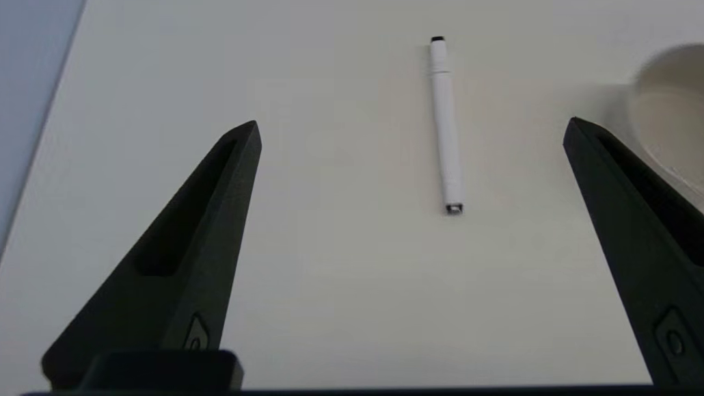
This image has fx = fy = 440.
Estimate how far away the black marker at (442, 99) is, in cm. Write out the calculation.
True span: about 15.3 cm
Opposite edges: (436, 36), (454, 214)
Apparent span = sqrt((454 - 436)^2 + (214 - 36)^2) = 179 px
Distance = focal length * true span / apparent span = 440 * 15.3 / 179 = 37.6 cm
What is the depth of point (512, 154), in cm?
35.3
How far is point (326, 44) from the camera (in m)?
0.400
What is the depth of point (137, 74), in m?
0.405
